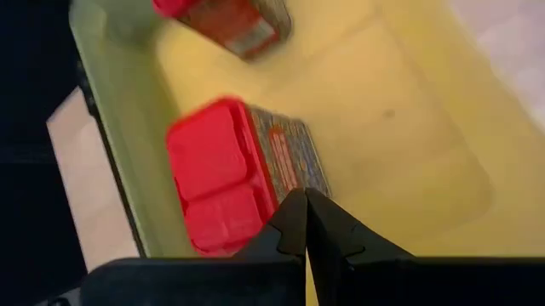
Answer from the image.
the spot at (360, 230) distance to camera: 2.7 in
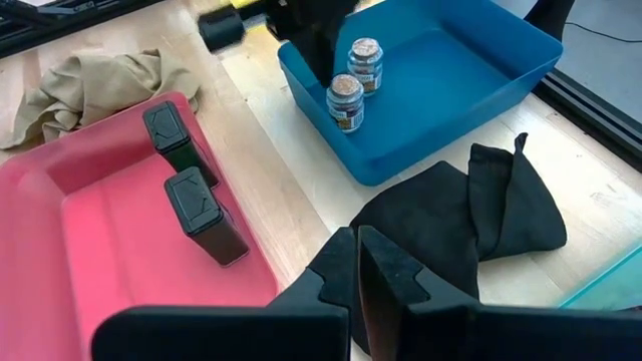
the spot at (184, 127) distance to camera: 11.3 in
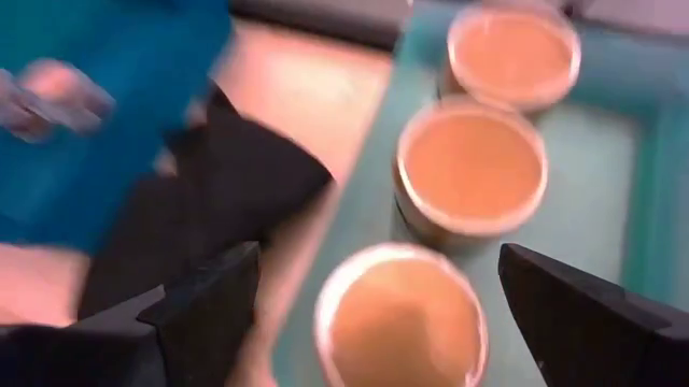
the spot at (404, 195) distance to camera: 5.5 in
